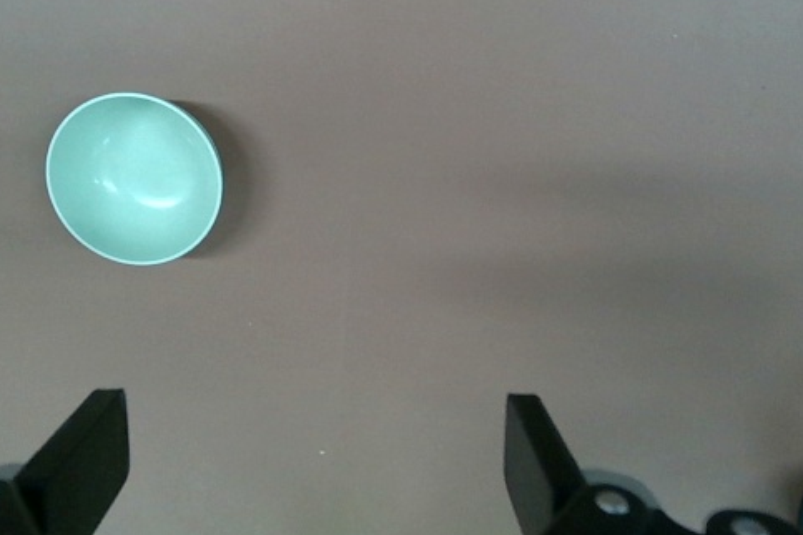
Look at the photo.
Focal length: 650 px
For a straight-on approach to the green bowl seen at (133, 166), shift the end effector 17.8 centimetres left and 2.2 centimetres up.
The z-distance from the camera to the green bowl is 53.5 centimetres.
